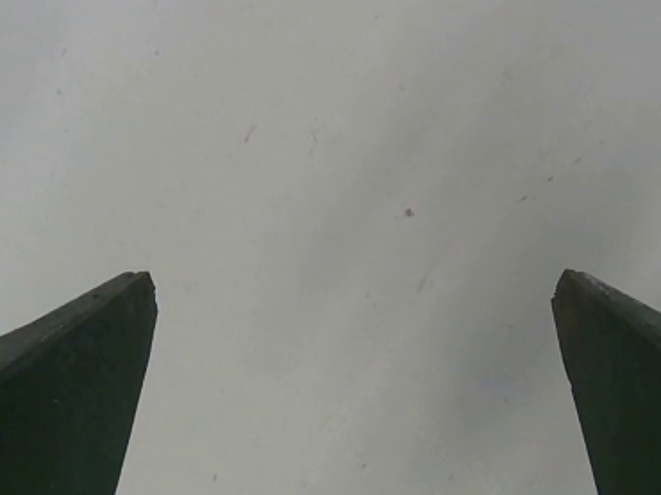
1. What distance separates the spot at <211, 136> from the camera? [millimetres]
approximately 406 millimetres
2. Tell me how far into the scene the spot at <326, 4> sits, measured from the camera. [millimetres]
approximately 397 millimetres
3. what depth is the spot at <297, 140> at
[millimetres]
approximately 387 millimetres
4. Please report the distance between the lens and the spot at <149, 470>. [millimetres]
approximately 382 millimetres
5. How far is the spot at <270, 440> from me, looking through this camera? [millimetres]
approximately 362 millimetres
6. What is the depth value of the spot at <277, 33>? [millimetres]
approximately 404 millimetres
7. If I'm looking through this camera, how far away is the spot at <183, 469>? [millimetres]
approximately 376 millimetres
